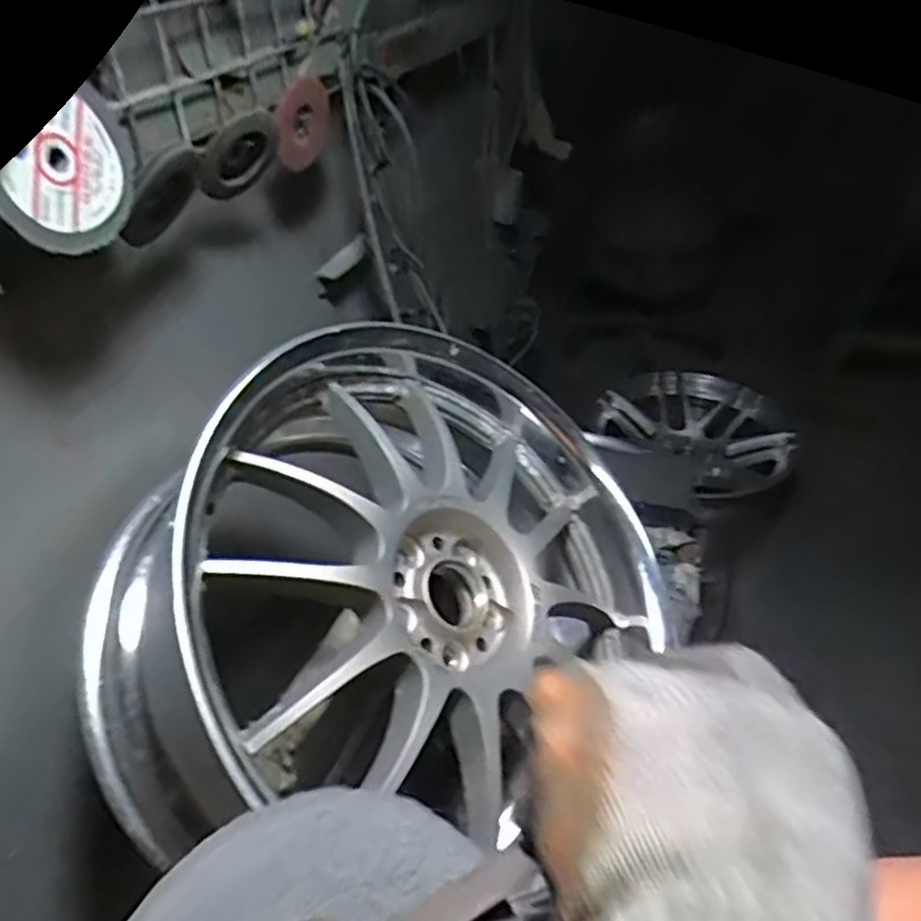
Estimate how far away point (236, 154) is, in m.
0.69
